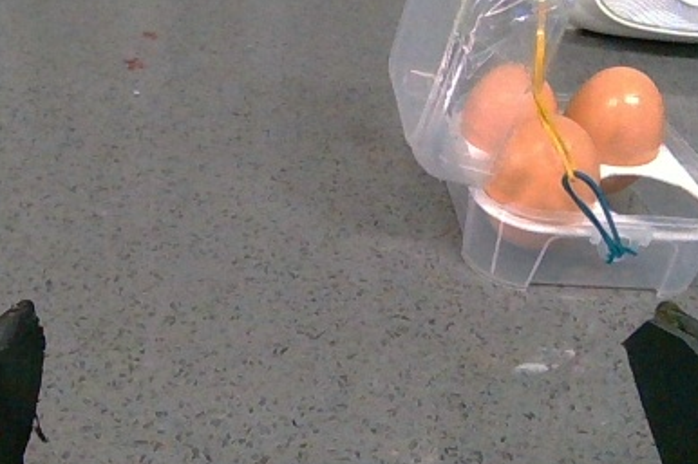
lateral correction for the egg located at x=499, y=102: right
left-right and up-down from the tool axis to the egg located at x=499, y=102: right: 6.9 cm / down: 3.1 cm
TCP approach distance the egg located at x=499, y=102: 14.8 cm
